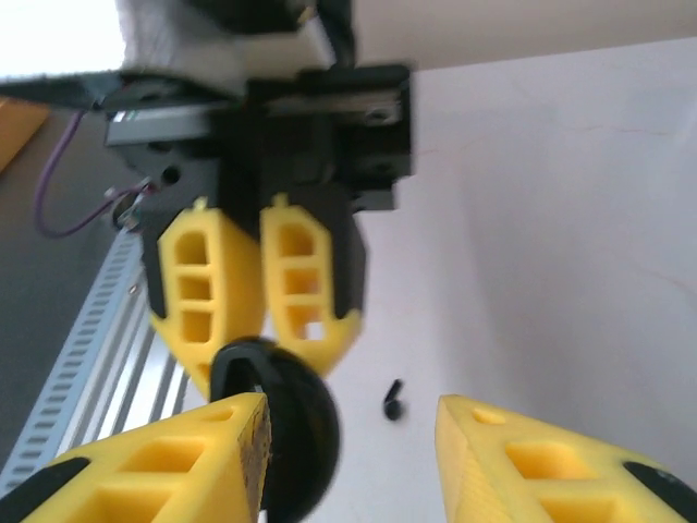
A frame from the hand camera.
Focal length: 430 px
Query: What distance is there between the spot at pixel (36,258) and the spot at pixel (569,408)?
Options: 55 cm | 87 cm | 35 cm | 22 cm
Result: 55 cm
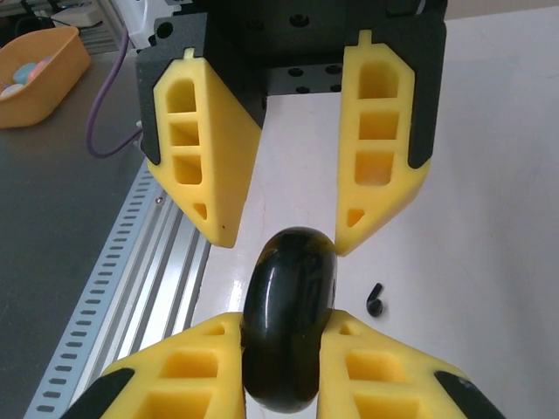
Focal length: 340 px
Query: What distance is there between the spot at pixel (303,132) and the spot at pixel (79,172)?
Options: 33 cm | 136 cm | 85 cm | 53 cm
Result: 33 cm
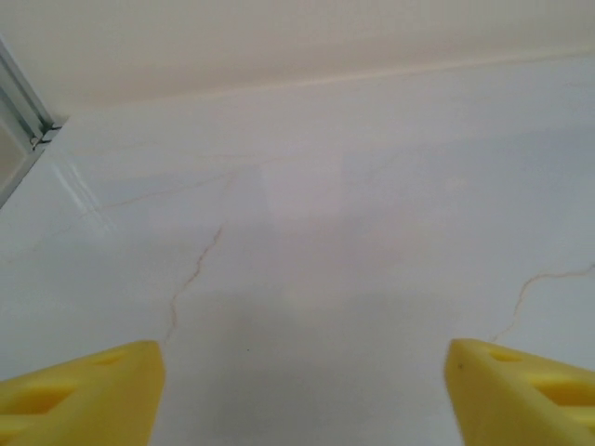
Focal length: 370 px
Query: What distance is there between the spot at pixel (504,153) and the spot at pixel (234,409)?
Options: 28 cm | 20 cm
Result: 28 cm
